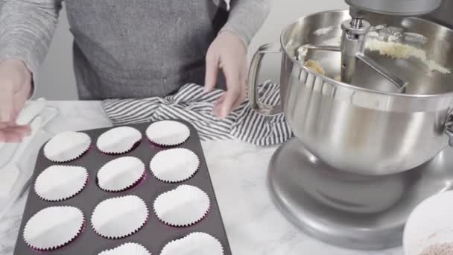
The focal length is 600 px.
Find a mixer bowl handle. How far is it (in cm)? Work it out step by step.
Position in the image: (255, 77)
Opposite edges: (261, 113), (262, 45)
Size in pixels = √((262 − 261)² + (113 − 45)²) = 68 px
True size ≈ 9.6 cm
Distance = focal length × true size ÷ size in pixels = 600 × 9.6 ÷ 68 = 84.7 cm
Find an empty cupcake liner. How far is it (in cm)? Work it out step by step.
Position in the image: (53, 227)
Opposite edges: (24, 239), (83, 215)
Size in pixels = √((83 − 24)² + (239 − 215)²) = 64 px
True size ≈ 8.4 cm
Distance = focal length × true size ÷ size in pixels = 600 × 8.4 ÷ 64 = 78.8 cm
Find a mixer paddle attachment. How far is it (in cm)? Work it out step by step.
Position in the image: (355, 51)
Opposite edges: (307, 44), (405, 90)
Size in pixels = √((405 − 307)² + (90 − 44)²) = 108 px
True size ≈ 14.1 cm
Distance = focal length × true size ÷ size in pixels = 600 × 14.1 ÷ 108 = 78.3 cm
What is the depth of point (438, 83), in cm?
84.5
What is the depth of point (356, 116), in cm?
72.5
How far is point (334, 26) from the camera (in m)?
0.87
